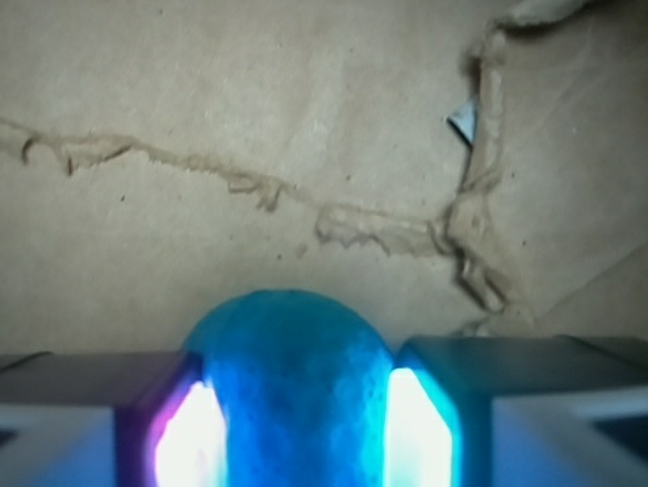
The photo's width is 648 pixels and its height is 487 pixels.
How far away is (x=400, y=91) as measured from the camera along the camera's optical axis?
0.253 feet

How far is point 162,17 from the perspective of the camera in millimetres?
72

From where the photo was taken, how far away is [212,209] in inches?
2.89

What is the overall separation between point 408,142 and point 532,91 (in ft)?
0.078

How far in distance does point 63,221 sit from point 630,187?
100 mm

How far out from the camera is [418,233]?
7.7 cm

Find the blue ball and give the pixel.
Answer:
(295, 411)

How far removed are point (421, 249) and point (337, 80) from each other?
3.3cm

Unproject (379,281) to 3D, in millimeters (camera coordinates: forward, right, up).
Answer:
(76, 10, -6)

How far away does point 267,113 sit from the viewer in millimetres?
75

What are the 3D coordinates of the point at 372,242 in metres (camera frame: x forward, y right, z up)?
(0.076, 0.008, 0.000)

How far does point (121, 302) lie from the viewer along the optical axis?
71 millimetres

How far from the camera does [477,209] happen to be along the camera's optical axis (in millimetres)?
76

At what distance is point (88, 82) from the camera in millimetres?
70
